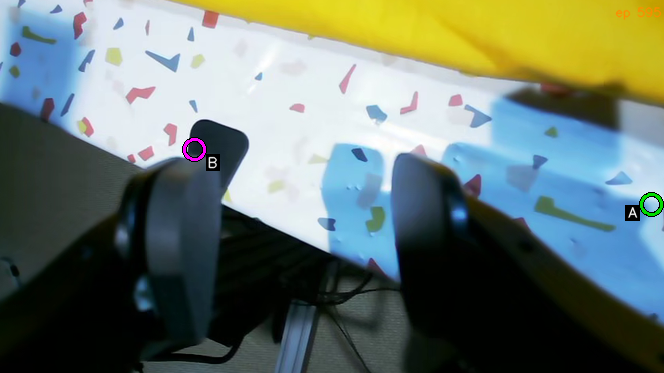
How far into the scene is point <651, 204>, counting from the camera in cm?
18.4 centimetres.
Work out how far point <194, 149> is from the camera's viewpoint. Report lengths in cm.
23.9 centimetres.
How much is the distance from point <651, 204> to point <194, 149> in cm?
21.5 centimetres.
